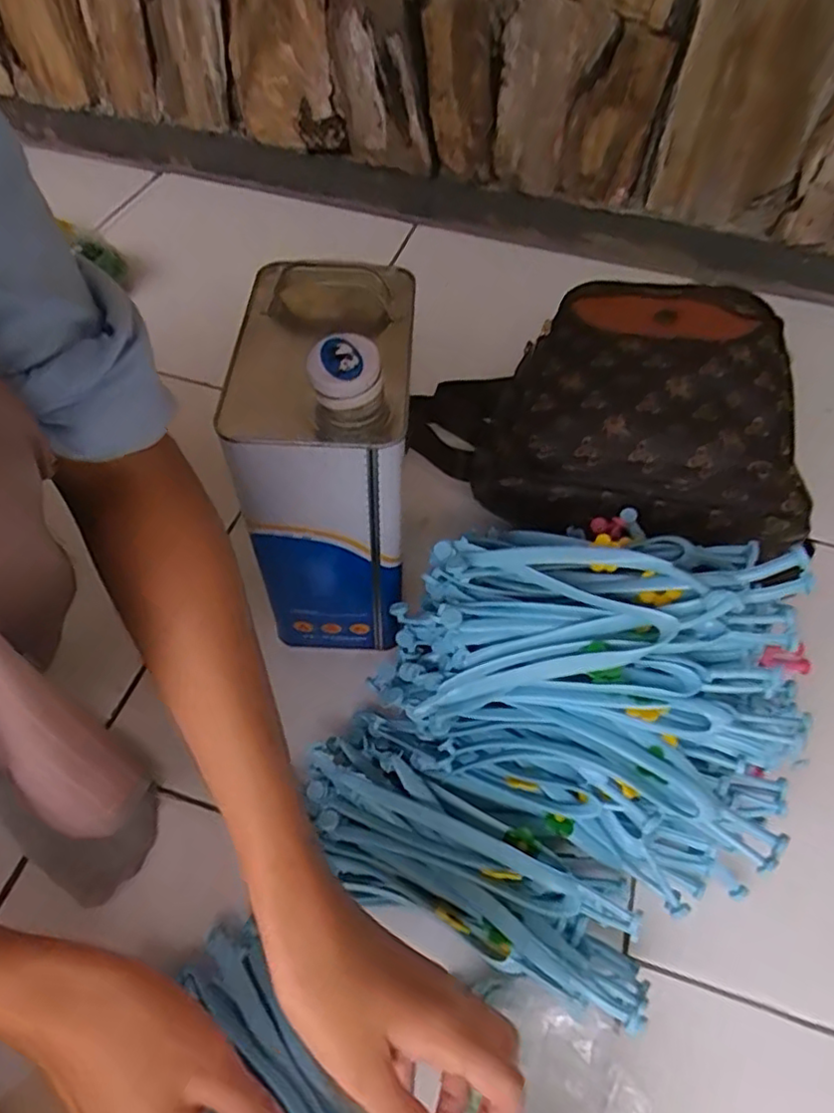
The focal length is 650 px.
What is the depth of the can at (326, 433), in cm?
46.9
